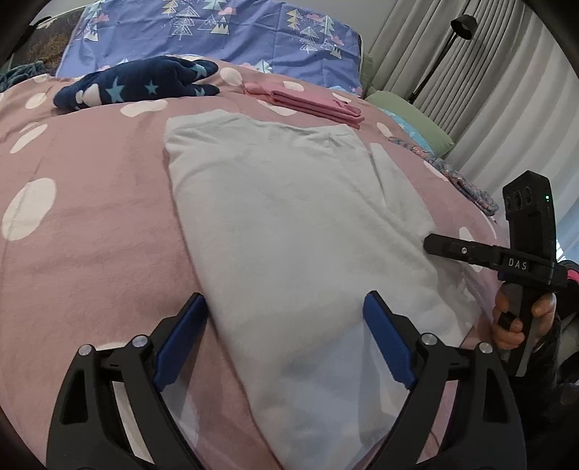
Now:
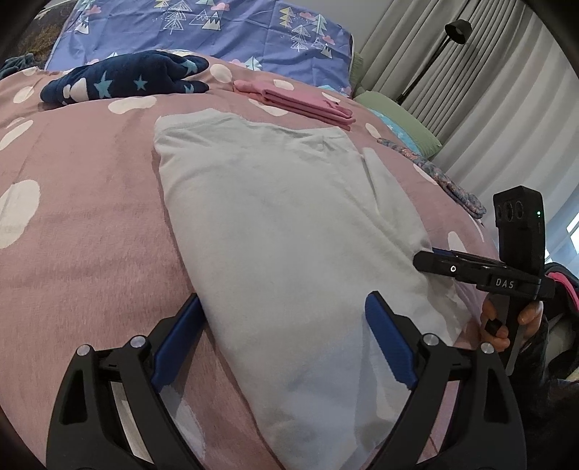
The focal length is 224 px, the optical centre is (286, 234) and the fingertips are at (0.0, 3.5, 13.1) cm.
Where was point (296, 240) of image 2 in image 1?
[300, 229]
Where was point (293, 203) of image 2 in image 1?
[298, 195]
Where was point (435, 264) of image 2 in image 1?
[445, 246]
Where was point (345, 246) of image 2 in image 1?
[349, 238]
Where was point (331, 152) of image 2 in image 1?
[338, 148]
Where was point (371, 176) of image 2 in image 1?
[378, 171]
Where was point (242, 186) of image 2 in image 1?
[247, 180]
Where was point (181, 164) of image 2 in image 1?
[188, 161]
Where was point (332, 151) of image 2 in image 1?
[339, 147]
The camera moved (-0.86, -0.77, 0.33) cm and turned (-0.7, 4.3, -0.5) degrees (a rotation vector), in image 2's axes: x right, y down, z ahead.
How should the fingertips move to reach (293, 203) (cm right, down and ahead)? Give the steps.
Match in image 1: (298, 195)
Lens distortion: too large to triangulate
Depth ≈ 15.9 cm
Right of the camera = (x − centre x) × depth / focal length = (293 − 286) × 15.9 / 224 = 0.5 cm
Down from the camera = (y − centre y) × depth / focal length = (203 − 234) × 15.9 / 224 = -2.2 cm
From the fingertips = (right, down, depth) − fingertips = (0.5, -2.2, 15.9) − (0.0, 3.5, 13.1) = (0.5, -5.7, 2.8) cm
If I closed now, would that point be between the fingertips? no
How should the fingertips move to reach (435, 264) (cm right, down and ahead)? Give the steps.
Match in image 1: (445, 246)
Lens distortion: too large to triangulate
Depth ≈ 16.5 cm
Right of the camera ≈ 13.2 cm
Down from the camera ≈ 2.7 cm
From the fingertips = (right, down, depth) − fingertips = (13.2, 2.7, 16.5) − (0.0, 3.5, 13.1) = (13.2, -0.8, 3.4) cm
If I closed now, would that point be between the fingertips? no
